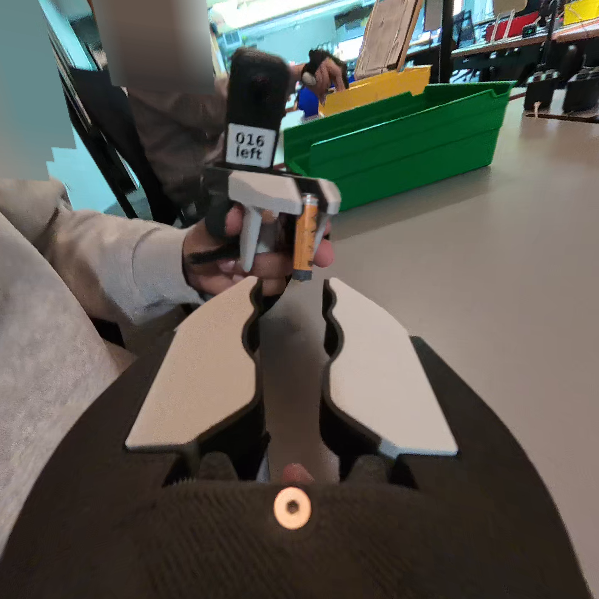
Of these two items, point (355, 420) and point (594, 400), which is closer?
point (355, 420)

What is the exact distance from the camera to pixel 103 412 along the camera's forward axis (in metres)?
0.069

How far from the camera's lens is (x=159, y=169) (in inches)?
42.30

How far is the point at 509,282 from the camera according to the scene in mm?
258

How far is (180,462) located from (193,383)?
0.064 ft

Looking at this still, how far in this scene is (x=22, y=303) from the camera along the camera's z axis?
8.46 inches

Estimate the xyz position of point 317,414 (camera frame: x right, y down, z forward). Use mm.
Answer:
(12, 77, 201)

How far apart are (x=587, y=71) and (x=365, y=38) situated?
0.912 meters

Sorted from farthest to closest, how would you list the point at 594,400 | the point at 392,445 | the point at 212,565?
the point at 594,400
the point at 392,445
the point at 212,565

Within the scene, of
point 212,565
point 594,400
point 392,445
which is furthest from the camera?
point 594,400

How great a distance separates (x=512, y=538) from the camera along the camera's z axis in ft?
0.170

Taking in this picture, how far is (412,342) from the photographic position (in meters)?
0.094

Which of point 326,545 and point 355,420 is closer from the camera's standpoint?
point 326,545

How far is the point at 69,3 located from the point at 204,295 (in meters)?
6.727

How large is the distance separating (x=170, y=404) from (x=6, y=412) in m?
0.200

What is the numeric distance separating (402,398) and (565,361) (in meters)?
0.183

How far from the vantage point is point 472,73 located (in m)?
4.147

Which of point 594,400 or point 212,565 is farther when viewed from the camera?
point 594,400

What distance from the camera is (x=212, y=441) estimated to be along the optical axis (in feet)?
0.214

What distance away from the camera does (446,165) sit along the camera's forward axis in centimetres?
44.5

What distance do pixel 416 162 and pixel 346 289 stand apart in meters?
0.393

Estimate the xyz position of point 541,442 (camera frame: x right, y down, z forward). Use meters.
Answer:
(0.126, 0.075, 0.161)

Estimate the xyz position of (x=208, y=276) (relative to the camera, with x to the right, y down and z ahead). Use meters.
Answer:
(-0.078, -0.019, 0.258)
